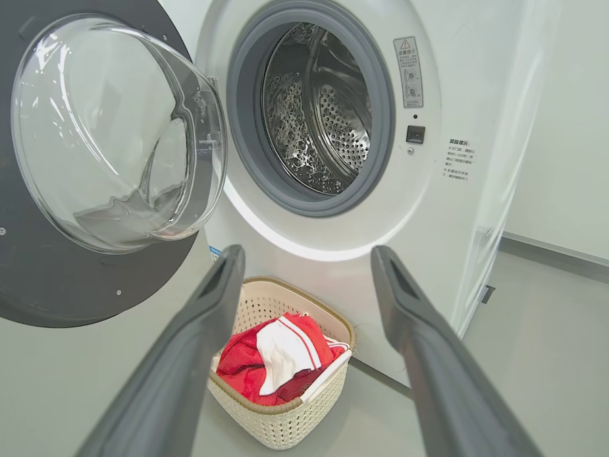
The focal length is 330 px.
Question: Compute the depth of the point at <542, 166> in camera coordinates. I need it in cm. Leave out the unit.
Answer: 81.5

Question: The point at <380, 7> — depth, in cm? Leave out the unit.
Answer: 38.5

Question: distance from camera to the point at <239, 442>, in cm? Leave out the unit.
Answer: 49.2

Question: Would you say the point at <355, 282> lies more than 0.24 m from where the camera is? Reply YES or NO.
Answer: YES

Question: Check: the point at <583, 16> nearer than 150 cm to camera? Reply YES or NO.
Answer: YES

